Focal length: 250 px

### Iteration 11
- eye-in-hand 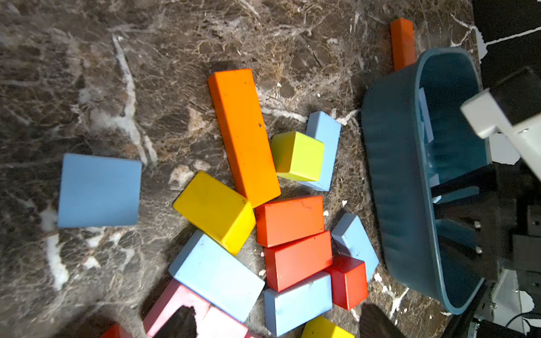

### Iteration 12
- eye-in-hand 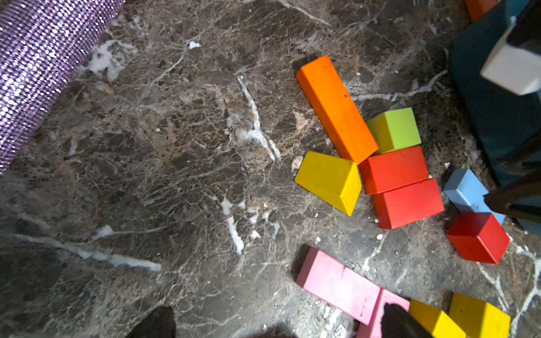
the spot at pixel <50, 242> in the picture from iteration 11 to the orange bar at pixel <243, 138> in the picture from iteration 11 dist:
0.12 metres.
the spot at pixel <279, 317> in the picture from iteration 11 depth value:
0.18 metres.
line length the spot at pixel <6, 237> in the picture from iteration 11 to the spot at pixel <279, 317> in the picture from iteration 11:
0.16 metres.
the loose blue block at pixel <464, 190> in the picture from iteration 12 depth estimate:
0.23 metres.
